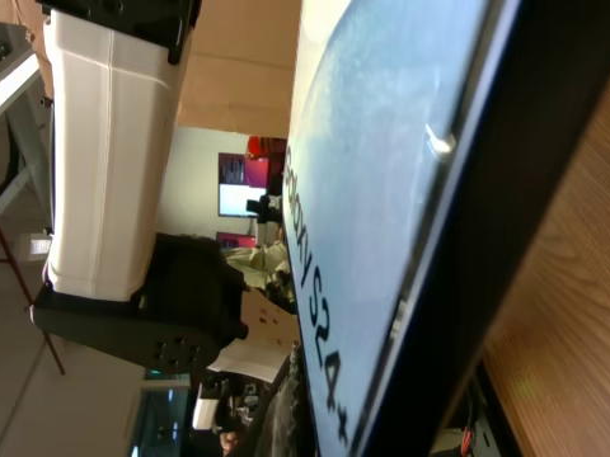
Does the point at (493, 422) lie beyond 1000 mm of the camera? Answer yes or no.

No.

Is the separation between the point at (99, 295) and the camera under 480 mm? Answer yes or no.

Yes.

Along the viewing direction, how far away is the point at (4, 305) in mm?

About 3892 mm from the camera.

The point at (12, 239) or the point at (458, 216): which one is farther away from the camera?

It's the point at (12, 239).

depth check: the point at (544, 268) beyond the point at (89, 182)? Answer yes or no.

Yes.

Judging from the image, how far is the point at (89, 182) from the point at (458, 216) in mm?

My estimate is 238 mm.

